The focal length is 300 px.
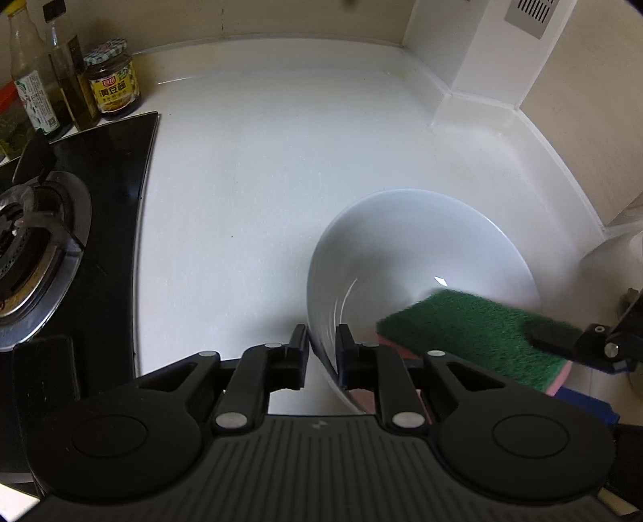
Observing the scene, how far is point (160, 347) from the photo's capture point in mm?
181

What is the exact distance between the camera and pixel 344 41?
0.353 metres

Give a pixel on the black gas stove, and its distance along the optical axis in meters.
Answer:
(80, 224), 0.203 meters

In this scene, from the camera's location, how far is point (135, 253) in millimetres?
211

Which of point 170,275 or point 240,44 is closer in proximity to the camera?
point 170,275

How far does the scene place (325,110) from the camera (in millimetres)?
332

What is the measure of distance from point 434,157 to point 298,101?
17.8 centimetres

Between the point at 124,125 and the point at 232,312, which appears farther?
the point at 124,125

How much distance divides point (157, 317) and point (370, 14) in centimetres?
45.8

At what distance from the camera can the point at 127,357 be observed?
0.548ft

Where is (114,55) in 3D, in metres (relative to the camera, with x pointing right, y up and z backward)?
(-0.236, 0.236, -0.219)

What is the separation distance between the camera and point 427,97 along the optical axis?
351 mm

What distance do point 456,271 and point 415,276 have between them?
29mm

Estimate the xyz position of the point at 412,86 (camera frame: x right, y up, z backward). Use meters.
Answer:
(0.134, 0.257, -0.376)

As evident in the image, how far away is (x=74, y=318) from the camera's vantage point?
0.169 meters

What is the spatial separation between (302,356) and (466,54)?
0.374m

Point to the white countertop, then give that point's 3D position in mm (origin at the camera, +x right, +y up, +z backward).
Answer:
(257, 192), at (-56, 60, -256)

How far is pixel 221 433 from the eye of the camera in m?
0.055

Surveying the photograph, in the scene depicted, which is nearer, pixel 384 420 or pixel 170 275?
pixel 384 420
